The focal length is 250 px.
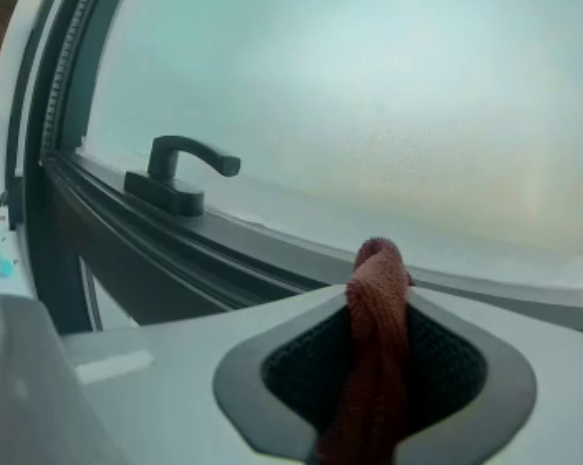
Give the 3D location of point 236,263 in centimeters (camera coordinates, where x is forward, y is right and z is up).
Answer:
(16.3, -3.4, -1.9)

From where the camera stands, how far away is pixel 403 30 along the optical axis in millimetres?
127

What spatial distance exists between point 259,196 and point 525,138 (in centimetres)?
20.6

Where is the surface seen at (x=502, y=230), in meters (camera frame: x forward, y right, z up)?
(0.123, 0.130, -0.006)

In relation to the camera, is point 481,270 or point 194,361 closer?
point 194,361

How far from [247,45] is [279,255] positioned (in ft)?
0.625

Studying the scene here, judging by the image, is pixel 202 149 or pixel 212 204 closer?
pixel 202 149

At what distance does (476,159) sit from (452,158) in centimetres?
1.6

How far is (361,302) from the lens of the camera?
0.093 metres

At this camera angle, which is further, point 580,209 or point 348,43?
point 348,43

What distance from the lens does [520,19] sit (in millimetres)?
79

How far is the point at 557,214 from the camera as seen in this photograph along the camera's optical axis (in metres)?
0.101

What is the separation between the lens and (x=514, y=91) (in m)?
0.098

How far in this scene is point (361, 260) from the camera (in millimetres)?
107

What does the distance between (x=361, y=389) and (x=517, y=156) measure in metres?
0.156

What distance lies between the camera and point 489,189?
122mm

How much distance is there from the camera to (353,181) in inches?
6.70

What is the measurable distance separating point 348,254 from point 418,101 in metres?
0.118

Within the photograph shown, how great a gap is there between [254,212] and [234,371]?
17.0 cm

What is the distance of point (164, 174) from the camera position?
238mm

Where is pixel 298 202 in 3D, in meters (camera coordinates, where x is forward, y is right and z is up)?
(0.197, 0.005, 0.023)
